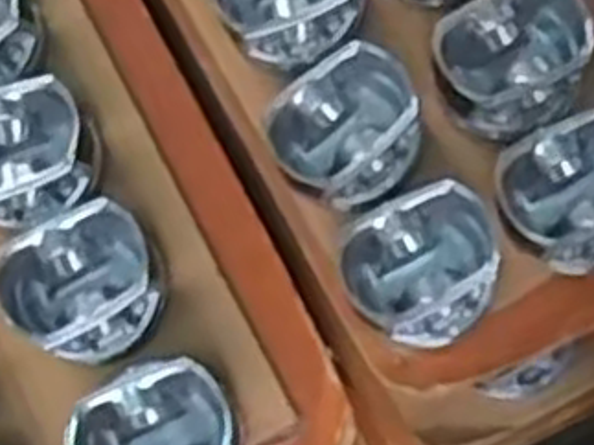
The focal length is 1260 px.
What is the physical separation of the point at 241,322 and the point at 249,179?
0.258 feet

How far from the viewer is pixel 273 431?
1.978 ft

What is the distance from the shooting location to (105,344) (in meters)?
0.600

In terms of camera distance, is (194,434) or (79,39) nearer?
(194,434)

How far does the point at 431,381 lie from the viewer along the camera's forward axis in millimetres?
626

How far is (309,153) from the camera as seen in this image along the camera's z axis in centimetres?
65.1

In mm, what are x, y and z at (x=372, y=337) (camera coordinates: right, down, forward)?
(38, 58, 630)

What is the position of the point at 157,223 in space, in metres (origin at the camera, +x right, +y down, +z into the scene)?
(-0.071, 0.000, 0.640)

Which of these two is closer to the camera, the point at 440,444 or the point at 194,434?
the point at 194,434

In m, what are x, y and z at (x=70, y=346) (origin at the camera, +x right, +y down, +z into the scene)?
(-0.108, 0.059, 0.593)

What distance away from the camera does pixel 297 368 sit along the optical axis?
61.7 centimetres

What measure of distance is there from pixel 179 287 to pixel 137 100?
0.107 meters

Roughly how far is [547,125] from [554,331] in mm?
102

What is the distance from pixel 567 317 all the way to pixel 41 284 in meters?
0.261

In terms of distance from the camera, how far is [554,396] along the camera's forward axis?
0.668 metres

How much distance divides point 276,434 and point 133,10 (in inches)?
9.64

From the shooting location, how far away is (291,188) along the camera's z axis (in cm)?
65.0

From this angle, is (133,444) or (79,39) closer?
(133,444)

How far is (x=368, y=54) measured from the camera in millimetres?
627

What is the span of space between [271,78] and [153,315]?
0.153 metres

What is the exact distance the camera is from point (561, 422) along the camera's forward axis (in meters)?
0.675
